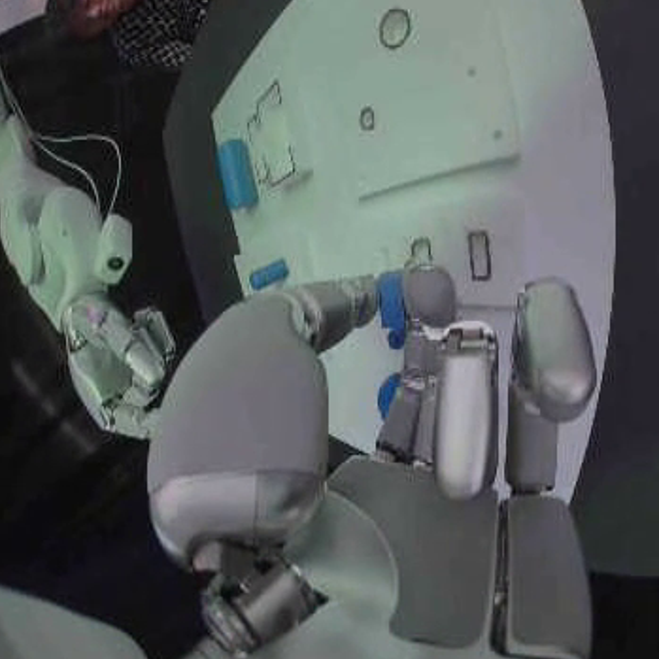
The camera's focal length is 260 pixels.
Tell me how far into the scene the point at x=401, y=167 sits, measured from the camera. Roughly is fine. I'd say 14cm.
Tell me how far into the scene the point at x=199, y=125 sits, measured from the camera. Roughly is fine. I'd say 31cm.
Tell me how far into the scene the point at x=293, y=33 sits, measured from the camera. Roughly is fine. I'd say 16cm.
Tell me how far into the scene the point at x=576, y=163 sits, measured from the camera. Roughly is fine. I'd say 8cm.
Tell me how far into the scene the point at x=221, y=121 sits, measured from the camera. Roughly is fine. I'd say 26cm.
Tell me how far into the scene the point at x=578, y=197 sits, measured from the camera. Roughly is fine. I'd say 8cm.
